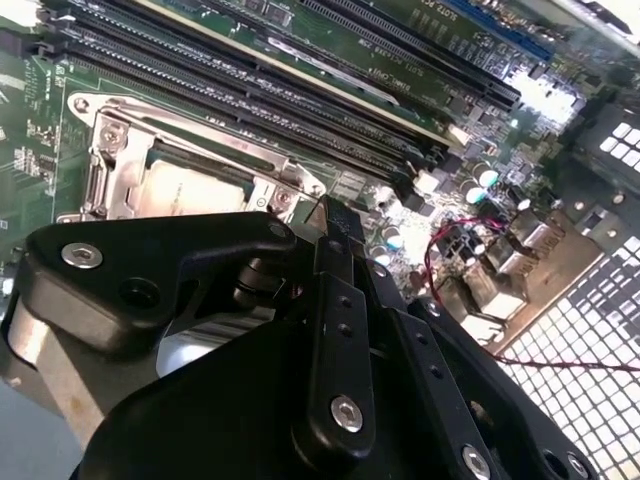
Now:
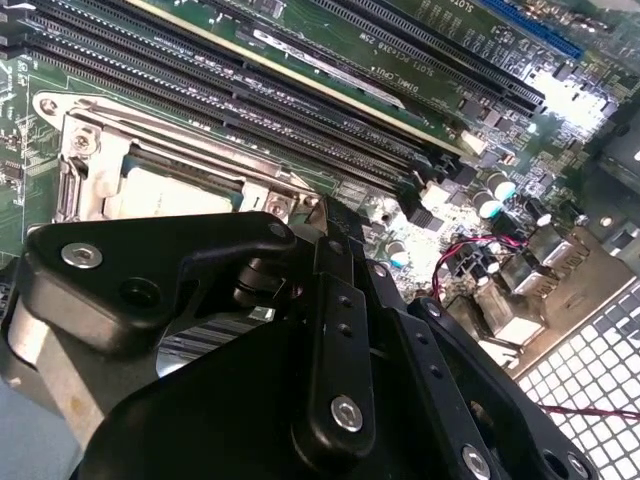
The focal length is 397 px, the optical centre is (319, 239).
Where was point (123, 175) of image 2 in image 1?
[147, 167]
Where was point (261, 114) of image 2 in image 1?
[271, 111]
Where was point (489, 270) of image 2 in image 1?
[476, 252]
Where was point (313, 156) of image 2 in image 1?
[317, 148]
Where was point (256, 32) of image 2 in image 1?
[270, 39]
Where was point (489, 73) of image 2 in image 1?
[472, 73]
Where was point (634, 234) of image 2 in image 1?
[602, 215]
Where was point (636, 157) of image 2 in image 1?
[601, 147]
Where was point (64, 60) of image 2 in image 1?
[98, 64]
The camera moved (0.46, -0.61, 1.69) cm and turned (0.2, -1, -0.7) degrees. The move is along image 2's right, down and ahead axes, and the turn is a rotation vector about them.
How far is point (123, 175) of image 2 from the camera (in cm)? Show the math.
Same point in image 1: (147, 167)
Lens distortion: small
With the camera's turn undone = (147, 167) rotated by (-0.2, 1, 0.7) degrees = (156, 167)
Disparity in x = 156 - 123 = 33 px
Pixels from centre = 156 - 319 = -163 px
Depth = (focal length · move right - pixels from centre · move ahead) / disparity = (397 · 0.46 - (-163) · 1.69) / 33 = (182.62 - (-275.47)) / 33 = 458.09 / 33 = 13.9 cm
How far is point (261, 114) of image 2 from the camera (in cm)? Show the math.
Same point in image 1: (271, 111)
Lens distortion: small
With the camera's turn undone = (271, 111) rotated by (-0.2, 1, 0.7) degrees = (280, 112)
Disparity in x = 280 - 261 = 19 px
Pixels from centre = 280 - 319 = -39 px
Depth = (focal length · move right - pixels from centre · move ahead) / disparity = (397 · 0.46 - (-39) · 1.69) / 19 = (182.62 - (-65.91)) / 19 = 248.53 / 19 = 13.1 cm
